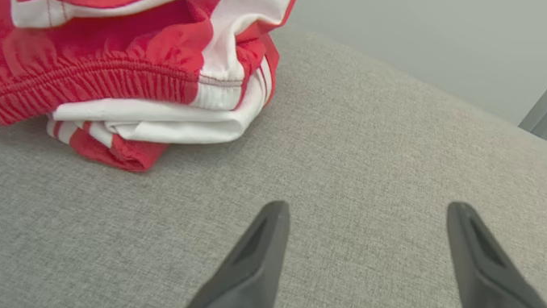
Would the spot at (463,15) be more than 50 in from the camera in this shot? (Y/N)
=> N
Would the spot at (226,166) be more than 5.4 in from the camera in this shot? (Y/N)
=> Y
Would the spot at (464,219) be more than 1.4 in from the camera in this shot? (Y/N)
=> Y
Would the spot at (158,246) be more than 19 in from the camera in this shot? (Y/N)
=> N
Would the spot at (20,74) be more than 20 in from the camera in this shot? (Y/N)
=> N
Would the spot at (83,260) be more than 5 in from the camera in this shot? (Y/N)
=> Y
